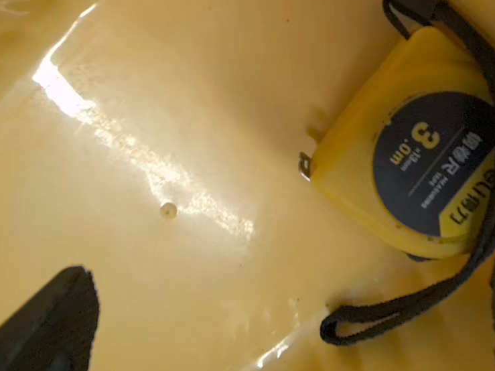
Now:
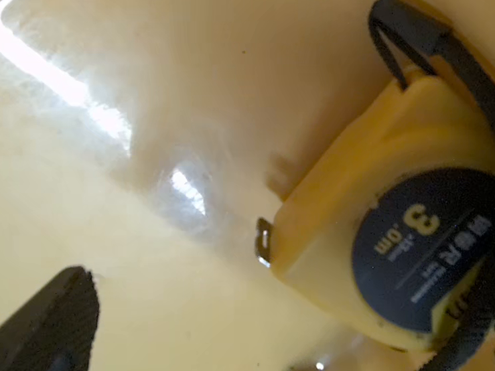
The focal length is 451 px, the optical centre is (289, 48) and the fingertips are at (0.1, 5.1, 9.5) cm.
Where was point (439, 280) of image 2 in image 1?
[442, 188]
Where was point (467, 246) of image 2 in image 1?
[463, 158]
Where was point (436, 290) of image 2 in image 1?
[441, 197]
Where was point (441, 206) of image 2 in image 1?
[440, 124]
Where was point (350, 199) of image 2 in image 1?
[369, 119]
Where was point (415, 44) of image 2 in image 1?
[418, 11]
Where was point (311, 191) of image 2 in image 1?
[339, 124]
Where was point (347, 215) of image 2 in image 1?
[367, 131]
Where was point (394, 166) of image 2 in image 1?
[402, 91]
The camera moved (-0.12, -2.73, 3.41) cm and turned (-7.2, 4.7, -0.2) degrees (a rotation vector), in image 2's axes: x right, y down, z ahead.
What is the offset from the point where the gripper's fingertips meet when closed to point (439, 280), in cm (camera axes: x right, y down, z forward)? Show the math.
Match in image 1: (442, 188)
Lens distortion: small
Without the rotation = (442, 188) rotated by (7.2, -4.7, 0.2) degrees = (398, 126)
Shift in y = 126 - 280 = -154 px
Pixels from centre = 126 - 48 = 78 px
Depth = (focal length * move down - pixels from centre * move ahead) / shift = (451 * (-2.73) - 78 * 3.41) / (-154) = (-1231.23 - 265.98) / (-154) = -1497.21 / (-154) = 9.7 cm
Right of the camera: about 3.3 cm
Down from the camera: about 4.7 cm
From the fingertips = (right, down, depth) - fingertips = (3.3, 4.7, 9.7) - (0.1, 5.1, 9.5) = (3.2, -0.4, 0.2) cm
Between the fingers? maybe
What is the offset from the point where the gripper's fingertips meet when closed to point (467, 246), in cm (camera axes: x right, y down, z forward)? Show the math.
Match in image 1: (463, 158)
Lens distortion: small
Without the rotation = (463, 158) rotated by (7.2, -4.7, 0.2) degrees = (418, 98)
Shift in y = 98 - 246 = -148 px
Pixels from centre = 98 - 48 = 50 px
Depth = (focal length * move down - pixels from centre * move ahead) / shift = (451 * (-2.73) - 50 * 3.41) / (-148) = (-1231.23 - 170.5) / (-148) = -1401.73 / (-148) = 9.5 cm
Right of the camera: about 3.8 cm
Down from the camera: about 3.9 cm
From the fingertips = (right, down, depth) - fingertips = (3.8, 3.9, 9.5) - (0.1, 5.1, 9.5) = (3.7, -1.2, 0.0) cm
Between the fingers? maybe
